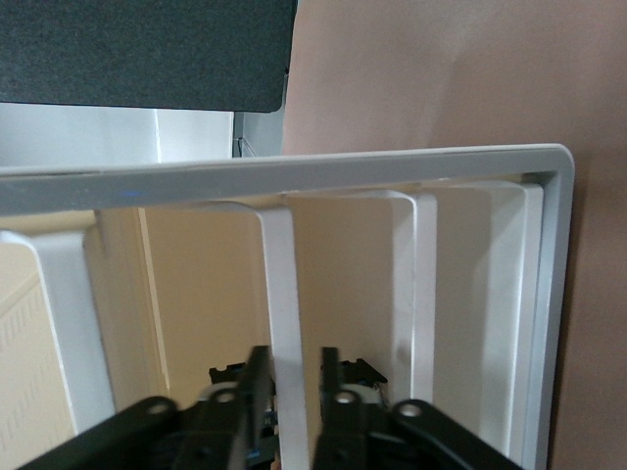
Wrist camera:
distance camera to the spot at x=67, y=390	11.4 cm
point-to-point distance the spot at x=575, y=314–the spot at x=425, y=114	17.6 cm
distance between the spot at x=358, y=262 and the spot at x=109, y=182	14.2 cm
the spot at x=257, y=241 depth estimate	25.0 cm
